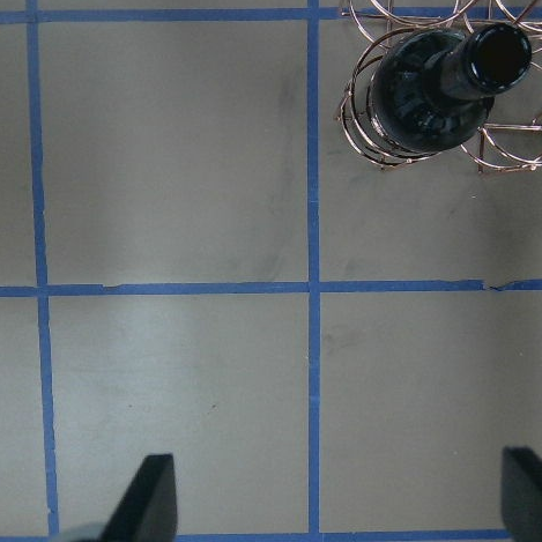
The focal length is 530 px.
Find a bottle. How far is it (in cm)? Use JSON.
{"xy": [437, 82], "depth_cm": 27.1}
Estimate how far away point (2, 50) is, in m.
0.459
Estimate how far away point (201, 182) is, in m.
0.472
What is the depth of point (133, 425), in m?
0.491
